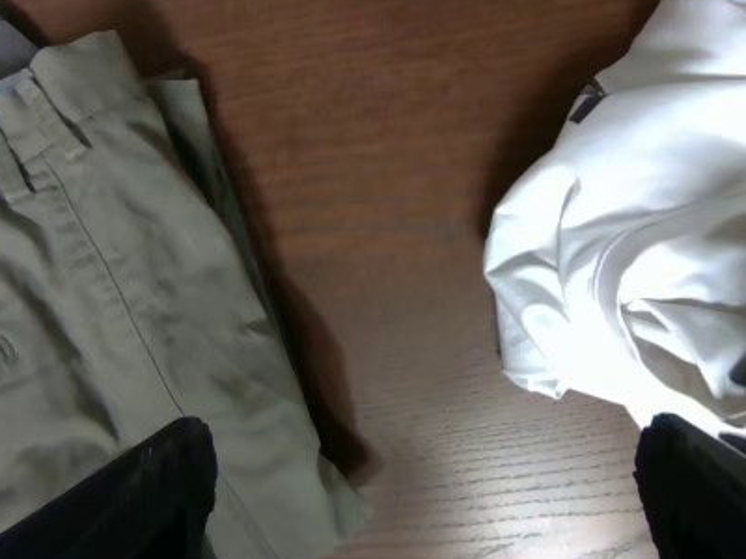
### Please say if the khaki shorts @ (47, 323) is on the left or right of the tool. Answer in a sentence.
To line up with the khaki shorts, the gripper must shift left.

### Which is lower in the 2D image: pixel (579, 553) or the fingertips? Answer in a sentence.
Pixel (579, 553) is lower in the 2D image.

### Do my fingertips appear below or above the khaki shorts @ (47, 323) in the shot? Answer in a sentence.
The fingertips appear below the khaki shorts @ (47, 323) in the shot.

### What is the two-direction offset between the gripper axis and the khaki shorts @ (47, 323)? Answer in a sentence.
The in-plane displacement from the gripper axis to the khaki shorts @ (47, 323) amounts to 169 millimeters left and 82 millimeters down.

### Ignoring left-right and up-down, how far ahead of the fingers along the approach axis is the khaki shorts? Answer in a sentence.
In the gripper's forward direction, the gap from the tips to the khaki shorts measures 153 millimeters.

